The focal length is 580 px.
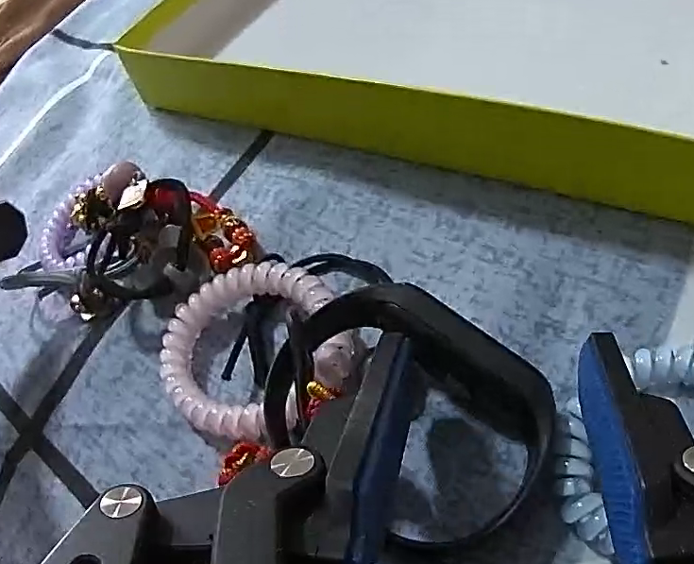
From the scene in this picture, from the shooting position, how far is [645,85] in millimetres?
169

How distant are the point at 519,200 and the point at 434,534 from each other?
0.313ft

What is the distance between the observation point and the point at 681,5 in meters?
0.188

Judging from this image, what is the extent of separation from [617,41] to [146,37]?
201mm

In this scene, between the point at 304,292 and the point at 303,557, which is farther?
the point at 304,292

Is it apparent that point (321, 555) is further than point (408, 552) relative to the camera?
No

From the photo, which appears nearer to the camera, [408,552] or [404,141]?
[408,552]

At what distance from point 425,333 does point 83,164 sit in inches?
7.55

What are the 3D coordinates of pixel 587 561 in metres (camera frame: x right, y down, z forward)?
(0.046, 0.061, 0.105)

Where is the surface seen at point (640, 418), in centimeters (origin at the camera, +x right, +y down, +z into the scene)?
(4.6, 2.3, 8.4)

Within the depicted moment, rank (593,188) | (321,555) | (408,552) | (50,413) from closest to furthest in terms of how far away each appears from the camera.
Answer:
(321,555) → (408,552) → (593,188) → (50,413)

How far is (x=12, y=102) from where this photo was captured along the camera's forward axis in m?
0.304

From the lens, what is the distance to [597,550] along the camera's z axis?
0.106 metres

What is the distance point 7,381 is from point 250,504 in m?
0.149

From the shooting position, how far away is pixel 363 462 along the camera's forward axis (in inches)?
3.37

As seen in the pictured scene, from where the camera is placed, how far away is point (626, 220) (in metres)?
0.146

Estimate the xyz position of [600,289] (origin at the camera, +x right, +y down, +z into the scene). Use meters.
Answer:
(0.064, 0.003, 0.139)

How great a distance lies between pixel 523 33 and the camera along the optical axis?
20.2 centimetres

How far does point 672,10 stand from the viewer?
0.187 m

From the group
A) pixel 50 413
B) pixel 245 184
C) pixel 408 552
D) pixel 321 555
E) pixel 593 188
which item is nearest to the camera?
pixel 321 555

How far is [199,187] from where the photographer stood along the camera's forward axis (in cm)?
20.8

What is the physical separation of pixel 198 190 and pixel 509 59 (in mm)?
124
